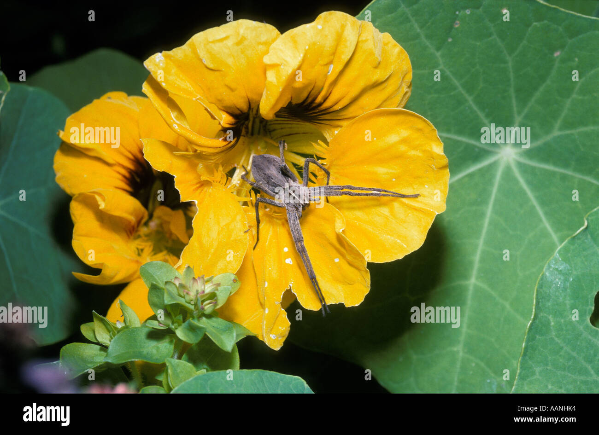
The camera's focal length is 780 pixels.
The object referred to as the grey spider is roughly 1.3 inches long.
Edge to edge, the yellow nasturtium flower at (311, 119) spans 2.2 inches.
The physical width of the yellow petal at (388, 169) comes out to 1.1 inches.
